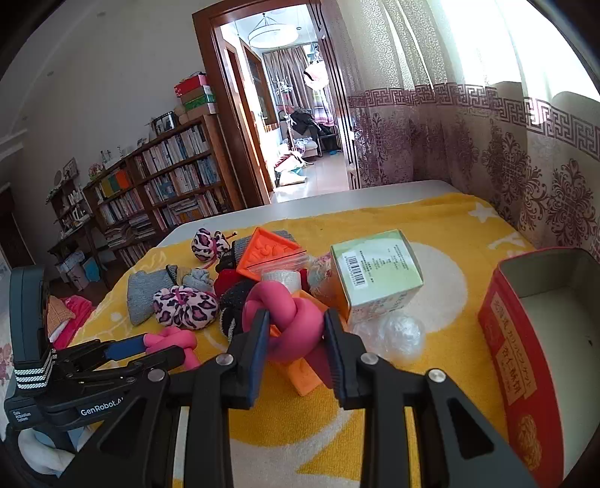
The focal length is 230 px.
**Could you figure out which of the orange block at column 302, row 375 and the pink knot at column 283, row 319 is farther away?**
The orange block.

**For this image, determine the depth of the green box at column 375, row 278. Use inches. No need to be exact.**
5 inches.

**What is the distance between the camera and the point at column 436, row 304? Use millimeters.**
198 millimeters.

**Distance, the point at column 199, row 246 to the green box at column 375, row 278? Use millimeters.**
314 millimeters.

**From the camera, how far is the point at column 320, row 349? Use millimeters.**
110 millimeters.

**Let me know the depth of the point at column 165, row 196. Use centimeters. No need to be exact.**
165 centimeters.

